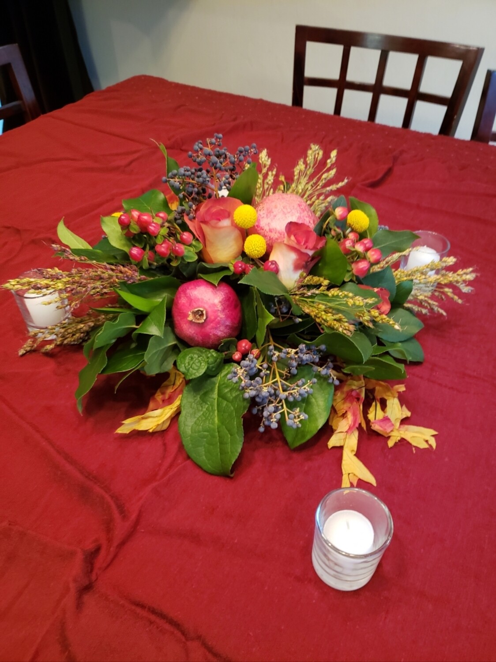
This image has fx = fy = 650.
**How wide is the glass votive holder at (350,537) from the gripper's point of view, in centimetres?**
It's about 6.1 cm across.

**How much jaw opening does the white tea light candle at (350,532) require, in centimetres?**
Roughly 3.4 cm.

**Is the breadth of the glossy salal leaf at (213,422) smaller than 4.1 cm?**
No.

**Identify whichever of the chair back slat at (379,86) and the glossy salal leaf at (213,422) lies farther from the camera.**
Looks like the chair back slat.

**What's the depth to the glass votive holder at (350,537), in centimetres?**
The glass votive holder at (350,537) sits about 53.5 cm away.

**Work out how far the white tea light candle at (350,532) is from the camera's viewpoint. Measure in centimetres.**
I'd say 53.8 cm.

